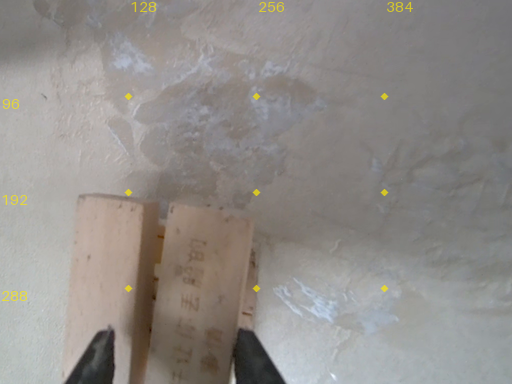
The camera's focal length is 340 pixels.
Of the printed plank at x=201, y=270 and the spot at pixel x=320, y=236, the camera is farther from the spot at pixel x=320, y=236.
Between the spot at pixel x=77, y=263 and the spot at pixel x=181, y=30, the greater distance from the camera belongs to the spot at pixel x=181, y=30.
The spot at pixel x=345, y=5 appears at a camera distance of 5.9 inches.
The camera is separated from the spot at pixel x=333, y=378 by 6.2 inches.
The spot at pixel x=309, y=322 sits 6.2 inches from the camera.
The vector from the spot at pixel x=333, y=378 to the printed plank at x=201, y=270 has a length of 3.5 inches.
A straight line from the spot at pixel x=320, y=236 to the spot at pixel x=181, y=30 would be 4.2 inches long.
